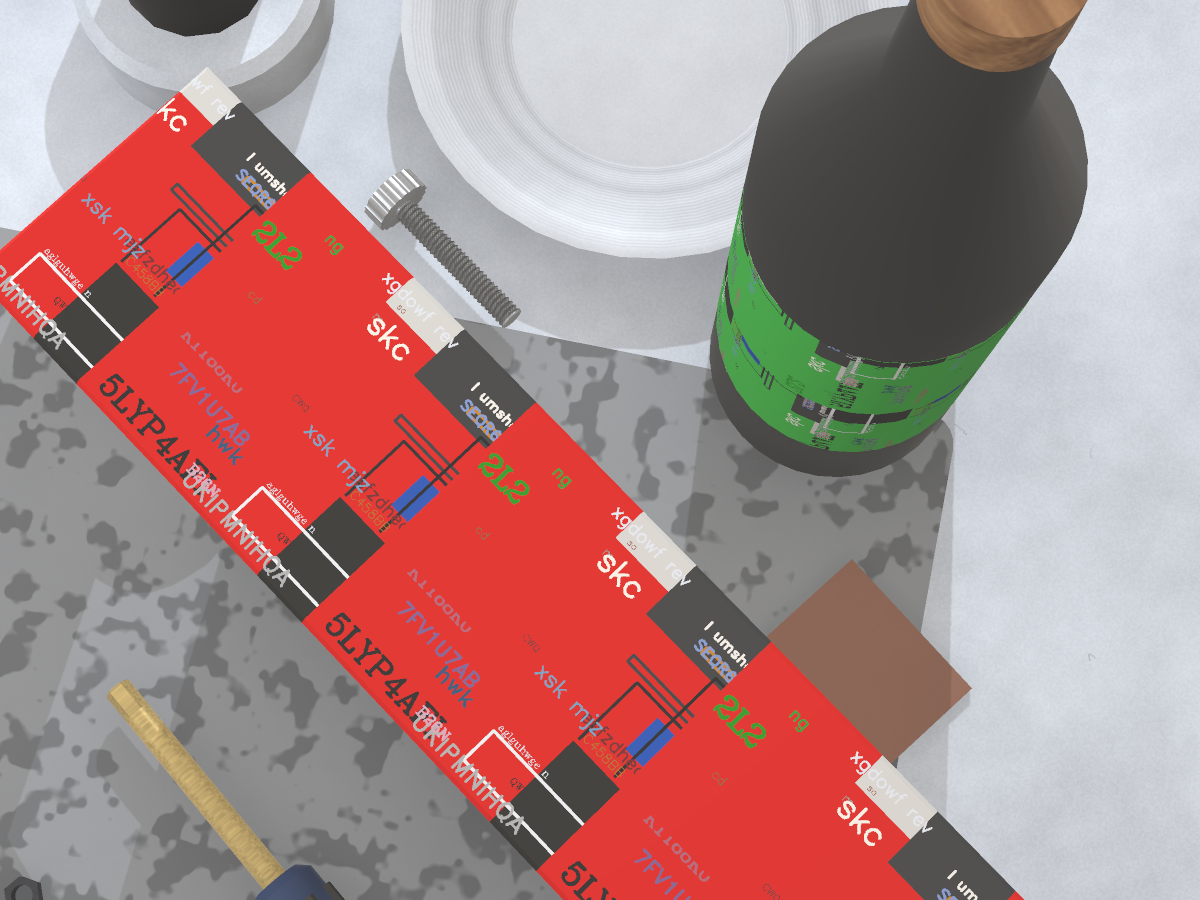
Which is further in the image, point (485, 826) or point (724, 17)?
point (724, 17)

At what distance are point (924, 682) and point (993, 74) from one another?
29.2 centimetres

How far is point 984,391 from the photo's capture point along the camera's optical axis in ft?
2.285

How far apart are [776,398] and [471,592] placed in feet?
0.799

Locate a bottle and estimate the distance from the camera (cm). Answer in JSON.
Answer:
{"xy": [894, 225], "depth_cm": 48.3}

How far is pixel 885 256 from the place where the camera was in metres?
0.491

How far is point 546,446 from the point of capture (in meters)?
0.395

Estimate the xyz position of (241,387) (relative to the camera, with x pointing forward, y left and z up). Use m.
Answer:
(0.397, 0.063, 0.011)

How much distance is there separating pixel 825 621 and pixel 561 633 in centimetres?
30.0

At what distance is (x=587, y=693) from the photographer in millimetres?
387

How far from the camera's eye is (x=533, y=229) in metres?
0.686

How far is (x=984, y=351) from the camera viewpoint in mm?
566

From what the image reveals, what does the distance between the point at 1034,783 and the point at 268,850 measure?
22.6 centimetres

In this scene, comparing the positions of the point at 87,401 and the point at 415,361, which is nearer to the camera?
the point at 415,361

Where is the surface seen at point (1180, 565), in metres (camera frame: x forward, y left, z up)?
(0.686, -0.175, -0.035)

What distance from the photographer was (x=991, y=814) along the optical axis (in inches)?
26.44

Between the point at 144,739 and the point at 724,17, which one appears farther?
the point at 724,17

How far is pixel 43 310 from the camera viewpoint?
0.400 metres
